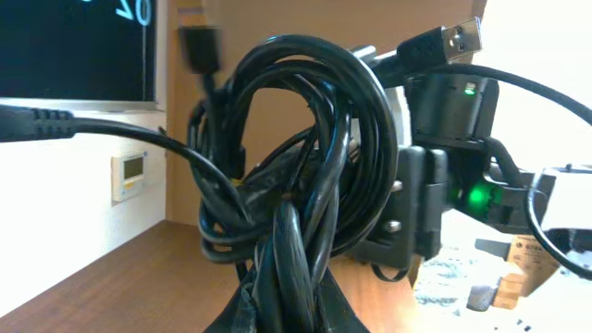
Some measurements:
Depth ordering question: point (65, 57) in front of point (510, 27) relative to the camera?
A. No
B. Yes
B
Point (510, 27) to point (43, 97), how far?
A. 142.4 cm
B. 260.2 cm
C. 867.9 cm
D. 475.2 cm
B
From the camera's point of view, which is nearer: point (126, 154) or point (55, 268)?
A. point (126, 154)
B. point (55, 268)
B
What's the distance between point (65, 57) and point (429, 154)?
A. 78.1 cm
B. 117.1 cm
C. 52.2 cm
A
How far back from the lens is point (43, 97)?
A. 61.1 cm
B. 119.7 cm
C. 31.2 cm
D. 234.2 cm
A
